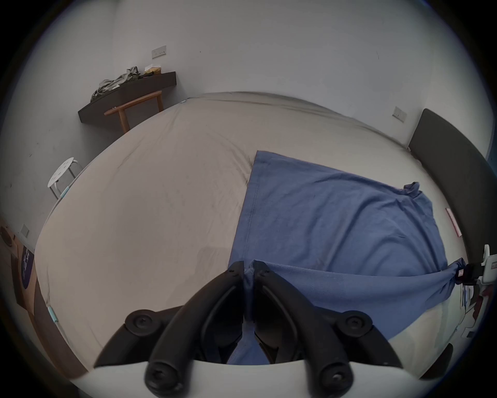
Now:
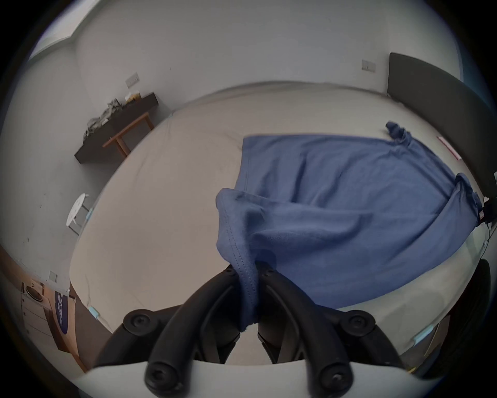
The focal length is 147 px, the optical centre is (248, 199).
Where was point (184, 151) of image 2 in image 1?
[176, 157]
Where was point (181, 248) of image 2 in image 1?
[142, 303]
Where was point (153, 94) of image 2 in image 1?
[174, 73]
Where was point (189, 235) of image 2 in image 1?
[152, 292]
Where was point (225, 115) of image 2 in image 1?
[239, 123]
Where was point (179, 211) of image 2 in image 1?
[146, 251]
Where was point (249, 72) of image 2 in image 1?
[279, 82]
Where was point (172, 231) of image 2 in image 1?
[134, 276]
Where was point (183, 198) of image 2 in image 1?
[155, 232]
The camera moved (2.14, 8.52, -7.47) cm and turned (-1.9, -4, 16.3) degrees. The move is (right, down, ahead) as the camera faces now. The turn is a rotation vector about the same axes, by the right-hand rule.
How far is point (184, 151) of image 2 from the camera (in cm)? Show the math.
In image 1: (176, 157)
Lens distortion: too large to triangulate
Depth ~ 41.4 cm
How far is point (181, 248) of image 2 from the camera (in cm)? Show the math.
In image 1: (142, 303)
Lens distortion: too large to triangulate
Depth ~ 21.3 cm
